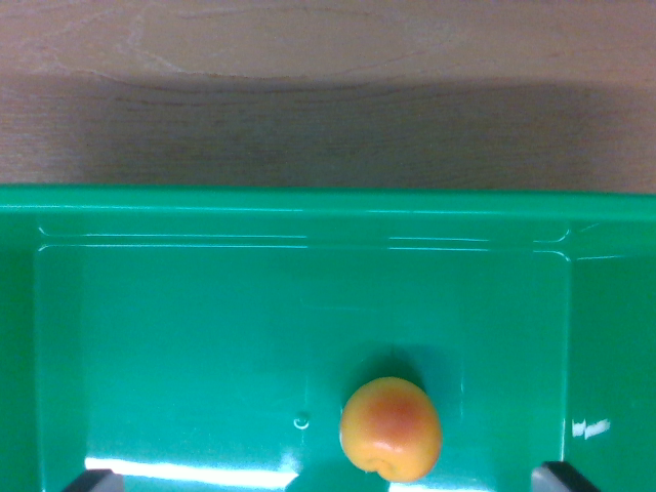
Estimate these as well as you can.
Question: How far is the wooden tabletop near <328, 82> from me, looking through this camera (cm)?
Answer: 40.3 cm

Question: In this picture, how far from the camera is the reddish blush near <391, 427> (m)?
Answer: 0.362 m

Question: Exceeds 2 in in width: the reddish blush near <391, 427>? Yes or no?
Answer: no

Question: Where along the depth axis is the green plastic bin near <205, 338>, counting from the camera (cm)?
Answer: 41.3 cm

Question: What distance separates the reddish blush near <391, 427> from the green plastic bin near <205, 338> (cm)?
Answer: 13.5 cm

